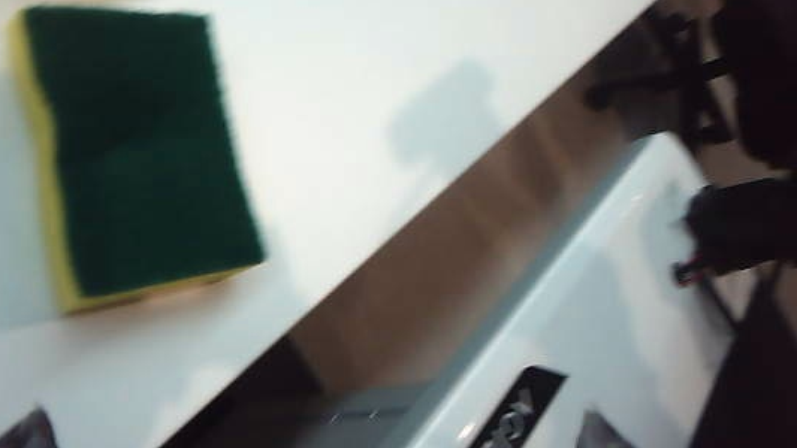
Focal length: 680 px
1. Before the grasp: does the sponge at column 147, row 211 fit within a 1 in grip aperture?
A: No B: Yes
A
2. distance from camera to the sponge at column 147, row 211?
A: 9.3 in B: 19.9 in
A
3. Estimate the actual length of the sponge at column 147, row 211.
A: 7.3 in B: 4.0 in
B
